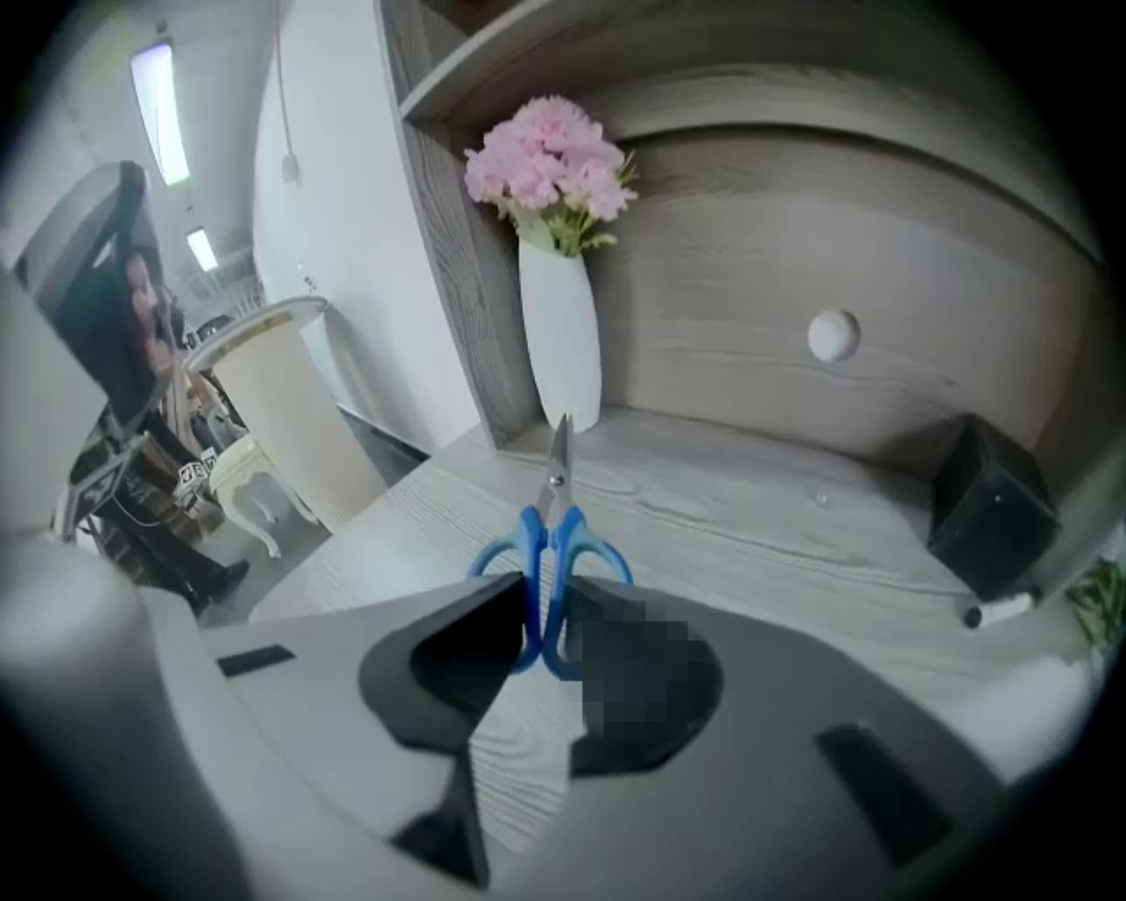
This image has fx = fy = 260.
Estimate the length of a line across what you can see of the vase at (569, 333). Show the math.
Actual span ~ 7.1 cm
Edges: (526, 339), (598, 329)
Apparent span = sqrt((598 - 526)**2 + (339 - 329)**2) = 73 px
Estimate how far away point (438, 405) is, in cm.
73.2
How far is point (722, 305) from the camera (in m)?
0.20
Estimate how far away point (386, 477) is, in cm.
110.4
